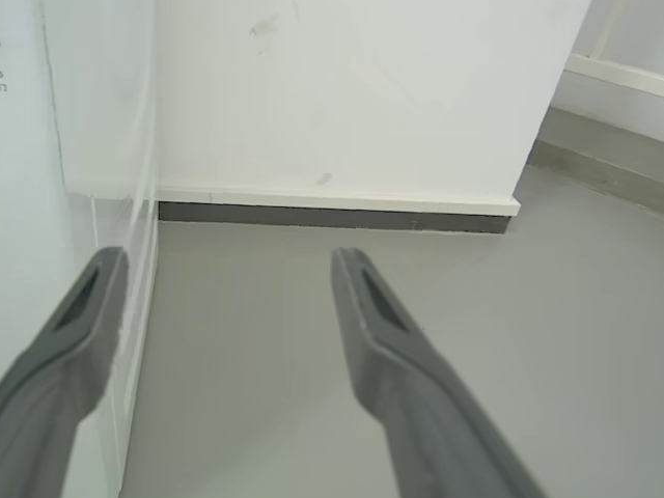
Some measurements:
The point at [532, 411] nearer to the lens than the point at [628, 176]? yes
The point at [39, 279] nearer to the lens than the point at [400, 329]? no
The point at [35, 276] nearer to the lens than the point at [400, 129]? yes
